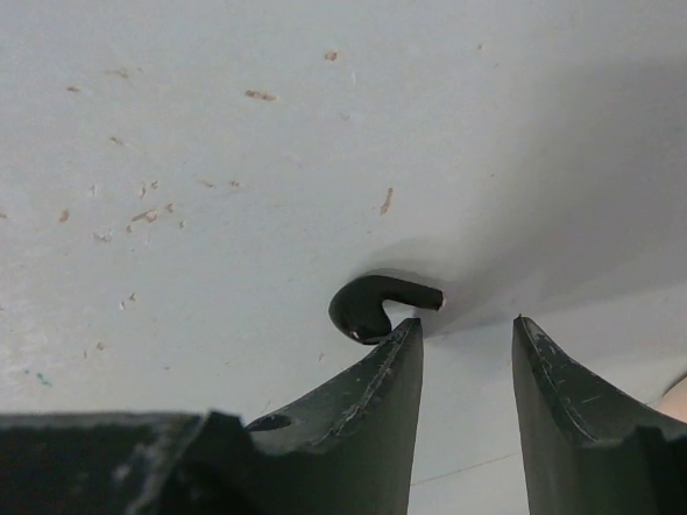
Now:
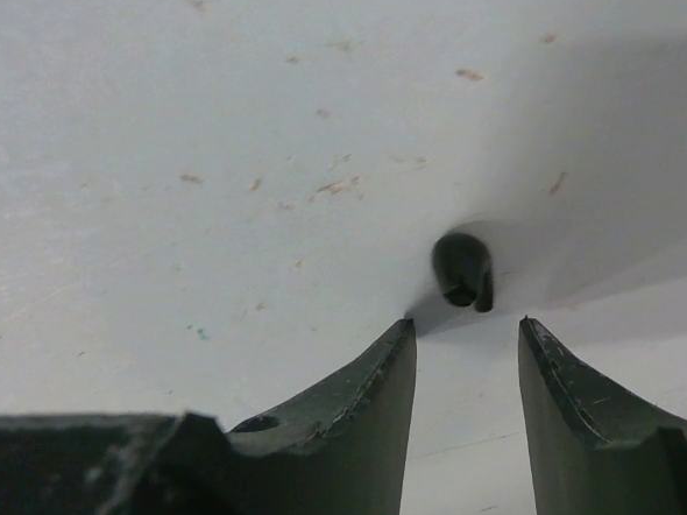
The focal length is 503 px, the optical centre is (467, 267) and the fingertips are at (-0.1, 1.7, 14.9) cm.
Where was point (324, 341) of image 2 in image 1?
[182, 381]
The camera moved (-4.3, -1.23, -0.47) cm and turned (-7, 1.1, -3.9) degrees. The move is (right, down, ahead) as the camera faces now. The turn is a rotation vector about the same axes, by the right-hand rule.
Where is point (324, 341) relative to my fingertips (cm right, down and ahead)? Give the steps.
In image 1: (182, 381)
Lens distortion: small
Without the rotation = (182, 381) rotated by (7, -1.1, 3.9) degrees = (169, 299)
Disparity in x = 169 - 324 = -155 px
Pixels from centre = 169 - 467 = -298 px
Depth = (focal length * move right - pixels from centre * move ahead) / disparity = (503 * (-4.3) - (-298) * (-0.47)) / (-155) = (-2162.9 - 140.06) / (-155) = -2302.96 / (-155) = 14.9 cm
Right of the camera = (x - centre x) * depth / focal length = (324 - 467) * 14.9 / 503 = -4.2 cm
Down from the camera = (y - centre y) * depth / focal length = (341 - 267) * 14.9 / 503 = 2.2 cm
From the fingertips = (right, down, depth) - fingertips = (-4.2, 2.2, 14.9) - (-0.1, 1.7, 14.9) = (-4.1, 0.5, 0.0) cm
If I closed now, would that point be between the fingertips? maybe
